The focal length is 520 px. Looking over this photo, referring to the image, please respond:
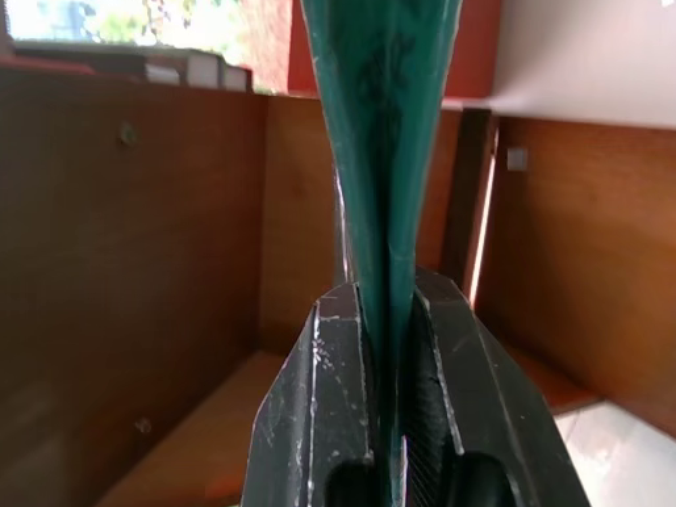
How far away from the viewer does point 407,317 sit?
0.245ft

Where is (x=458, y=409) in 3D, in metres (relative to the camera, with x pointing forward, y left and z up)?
(0.062, -0.014, -0.019)

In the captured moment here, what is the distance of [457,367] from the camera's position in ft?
0.216

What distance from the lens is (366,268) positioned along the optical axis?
2.84 inches

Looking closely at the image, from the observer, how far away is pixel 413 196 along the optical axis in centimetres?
7.1

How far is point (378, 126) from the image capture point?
0.070m

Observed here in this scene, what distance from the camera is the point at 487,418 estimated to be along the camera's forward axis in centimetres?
6.1

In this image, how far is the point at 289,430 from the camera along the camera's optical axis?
0.204 feet

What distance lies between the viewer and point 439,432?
0.203 ft

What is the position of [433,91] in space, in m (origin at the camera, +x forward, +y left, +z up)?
(0.070, -0.013, 0.022)

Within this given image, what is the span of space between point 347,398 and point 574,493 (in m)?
0.028

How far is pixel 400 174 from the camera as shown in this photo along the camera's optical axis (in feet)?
0.229

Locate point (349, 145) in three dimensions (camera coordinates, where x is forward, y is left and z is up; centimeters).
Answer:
(7.0, -0.1, 1.4)
